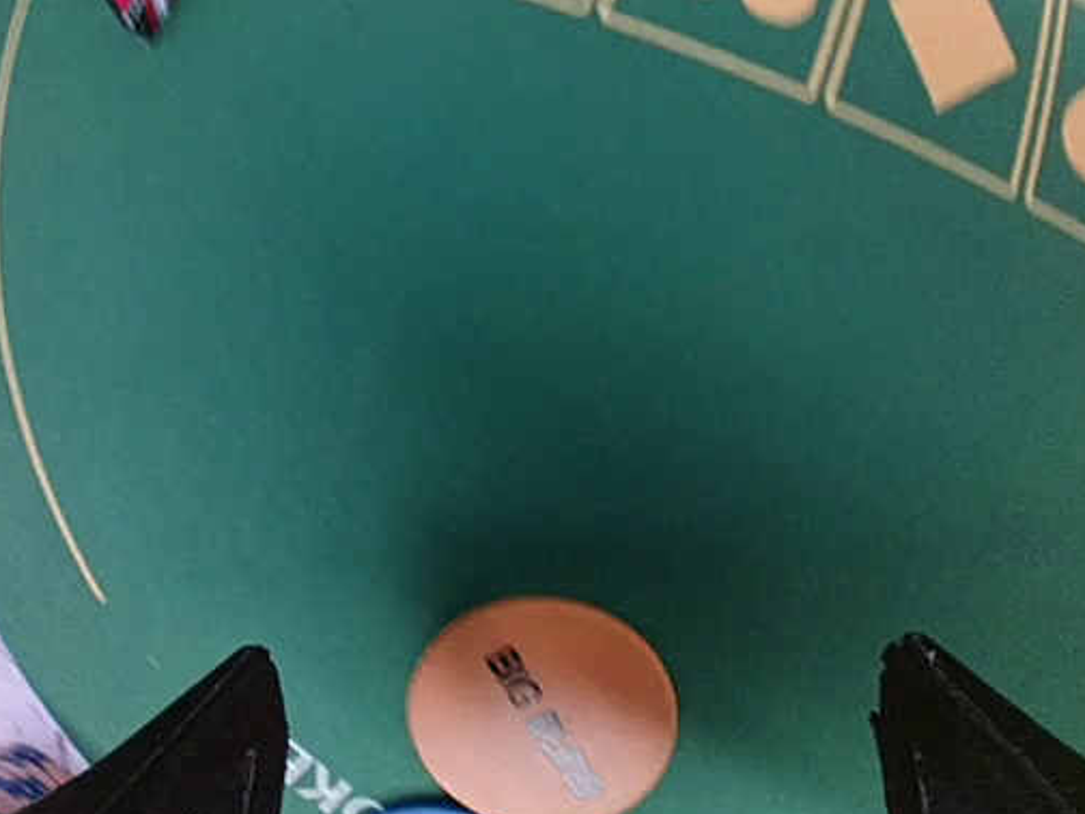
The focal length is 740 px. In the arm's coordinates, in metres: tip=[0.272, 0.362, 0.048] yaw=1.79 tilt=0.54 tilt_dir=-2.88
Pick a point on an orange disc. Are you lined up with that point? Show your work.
Orange disc: pixel (543, 713)
Going straight down, the gripper lands at: (587, 632)
Gap right in the picture ≈ -0.008 m
Gap up in the picture ≈ -0.016 m
Picture right, in the arm's axes = (cos(yaw), sin(yaw)) = (cos(1.79), sin(1.79)) = (-0.217, 0.976)
Picture up, in the arm's axes = (-sin(yaw), cos(yaw)) = (-0.976, -0.217)
Move = gap right × picture right + gap up × picture up = -0.008 × (-0.217, 0.976) + (-0.016) × (-0.976, -0.217) = (0.017, -0.004) m
Target = tip + move = (0.272, 0.362) + (0.017, -0.004) = (0.289, 0.358) m
Distance to move = √(0.017² + (-0.004)²) = 0.017 m
Lined up (within 0.02 m)? 0.017 < 0.02, so yes
